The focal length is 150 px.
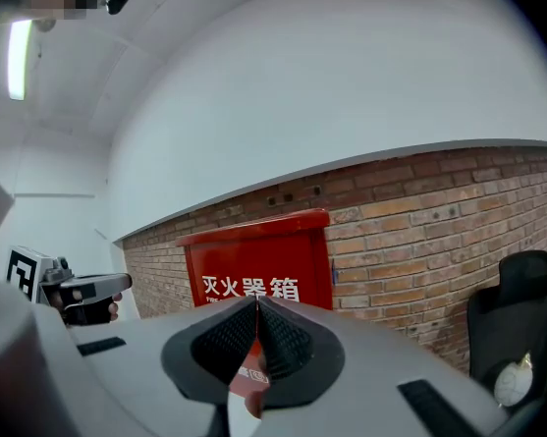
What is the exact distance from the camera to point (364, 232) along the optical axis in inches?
20.09

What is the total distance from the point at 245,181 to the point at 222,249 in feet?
1.108

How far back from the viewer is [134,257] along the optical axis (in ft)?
4.558

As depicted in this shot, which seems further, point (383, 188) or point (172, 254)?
point (172, 254)

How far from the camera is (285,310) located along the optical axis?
3.32 inches

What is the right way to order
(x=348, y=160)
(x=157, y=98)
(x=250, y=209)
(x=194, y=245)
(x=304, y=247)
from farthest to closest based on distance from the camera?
1. (x=157, y=98)
2. (x=250, y=209)
3. (x=348, y=160)
4. (x=194, y=245)
5. (x=304, y=247)

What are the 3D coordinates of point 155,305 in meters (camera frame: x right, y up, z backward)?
(-1.292, -0.988, -1.223)

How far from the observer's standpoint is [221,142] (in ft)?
1.931

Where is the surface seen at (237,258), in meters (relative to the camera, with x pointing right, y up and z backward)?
(-0.068, -0.076, -0.268)

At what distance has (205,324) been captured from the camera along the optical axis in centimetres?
6.0

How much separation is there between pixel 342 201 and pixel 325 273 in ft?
1.309

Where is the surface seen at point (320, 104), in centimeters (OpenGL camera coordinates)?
(16.8, 38.9, -42.8)

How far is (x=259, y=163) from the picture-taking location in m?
0.522

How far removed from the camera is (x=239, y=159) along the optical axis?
0.555 m

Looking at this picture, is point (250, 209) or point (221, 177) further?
point (250, 209)

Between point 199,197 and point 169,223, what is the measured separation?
57.2 cm

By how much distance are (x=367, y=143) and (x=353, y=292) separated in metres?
0.537

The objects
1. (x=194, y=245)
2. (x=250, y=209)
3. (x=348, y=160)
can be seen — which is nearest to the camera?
(x=194, y=245)

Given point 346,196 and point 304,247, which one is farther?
point 346,196

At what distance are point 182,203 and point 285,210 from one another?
54.2cm

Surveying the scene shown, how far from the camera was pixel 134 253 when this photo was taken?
1379 millimetres

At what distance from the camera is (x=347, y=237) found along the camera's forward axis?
0.537m

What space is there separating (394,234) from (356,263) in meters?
0.176
